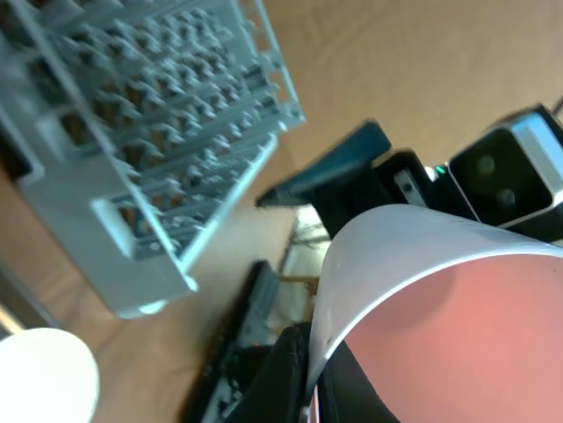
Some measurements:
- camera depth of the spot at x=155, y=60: 498 millimetres
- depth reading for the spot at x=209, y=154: 574 millimetres
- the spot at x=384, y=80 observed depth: 786 millimetres
